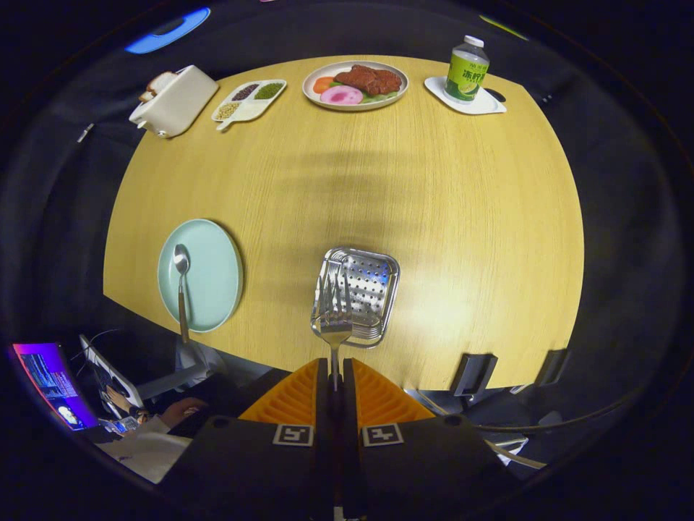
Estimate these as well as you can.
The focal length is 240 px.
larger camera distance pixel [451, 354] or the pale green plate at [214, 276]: pale green plate at [214, 276]
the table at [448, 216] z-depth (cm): 30.3
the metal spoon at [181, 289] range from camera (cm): 35.3
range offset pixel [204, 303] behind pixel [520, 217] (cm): 6.8
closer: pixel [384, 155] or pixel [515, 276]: pixel [515, 276]
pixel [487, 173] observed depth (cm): 29.7
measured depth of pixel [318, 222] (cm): 33.7
